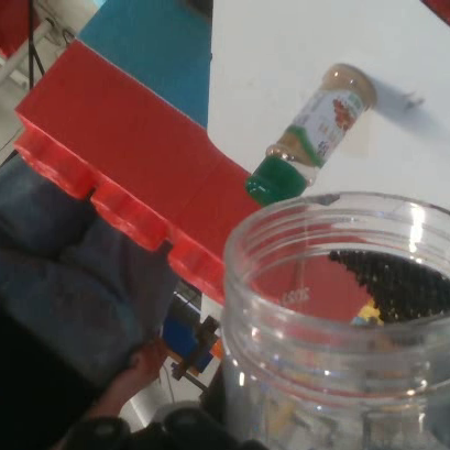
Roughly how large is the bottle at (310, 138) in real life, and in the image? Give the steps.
Real size ≈ 10.5 cm
Edges: (260, 204), (362, 72)
Size in pixels = √((362 - 260)² + (204 - 72)²) = 167 px
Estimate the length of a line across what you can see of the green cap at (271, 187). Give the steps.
Real size ≈ 3.1 cm
Edges: (258, 201), (293, 166)
Size in pixels = √((293 - 258)² + (201 - 166)²) = 49 px
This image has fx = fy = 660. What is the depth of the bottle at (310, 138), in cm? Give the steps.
Distance from the camera = focal length · real size / size in pixels = 660 · 10.5 / 167 = 41.5 cm
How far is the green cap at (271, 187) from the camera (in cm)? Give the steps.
Distance from the camera = focal length · real size / size in pixels = 660 · 3.1 / 49 = 41.8 cm
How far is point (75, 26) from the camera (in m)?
2.510
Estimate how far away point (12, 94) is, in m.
3.177
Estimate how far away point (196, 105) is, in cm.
99.4
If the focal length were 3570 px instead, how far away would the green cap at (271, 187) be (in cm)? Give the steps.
Distance from the camera = focal length · real size / size in pixels = 3570 · 3.1 / 49 = 225.9 cm
